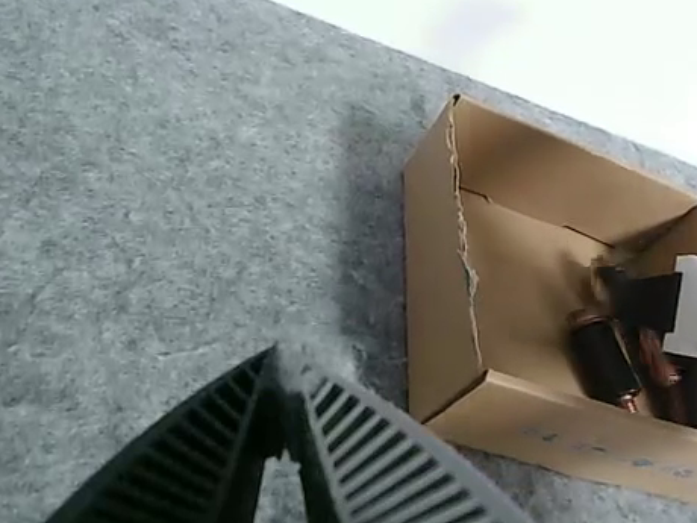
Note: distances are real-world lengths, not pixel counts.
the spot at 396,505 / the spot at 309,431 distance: 2.2 centimeters
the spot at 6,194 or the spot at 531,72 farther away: The spot at 531,72
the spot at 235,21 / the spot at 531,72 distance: 19.1 centimeters
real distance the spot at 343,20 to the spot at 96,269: 23.5 centimeters
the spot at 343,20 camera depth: 40.7 centimeters
